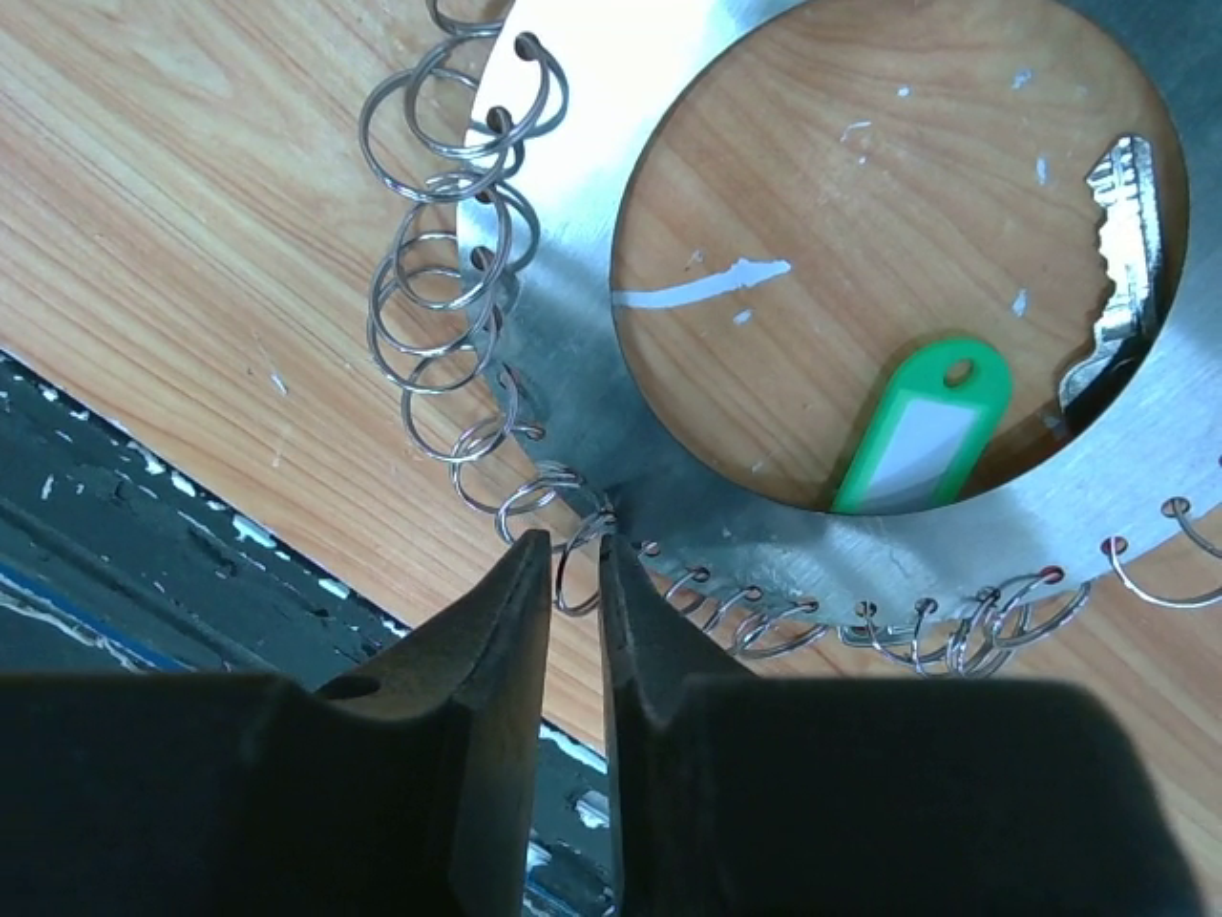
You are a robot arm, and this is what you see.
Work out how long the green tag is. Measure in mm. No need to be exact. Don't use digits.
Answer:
thirty-seven millimetres
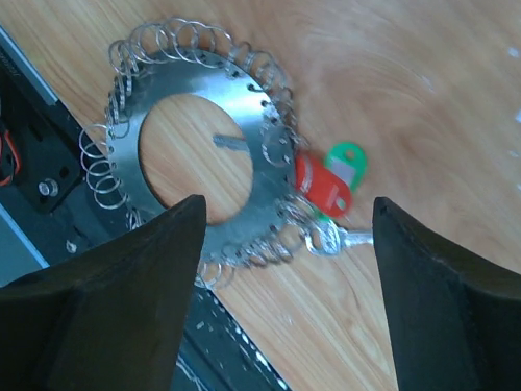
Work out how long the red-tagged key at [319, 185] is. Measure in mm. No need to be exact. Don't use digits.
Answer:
thirty-nine millimetres
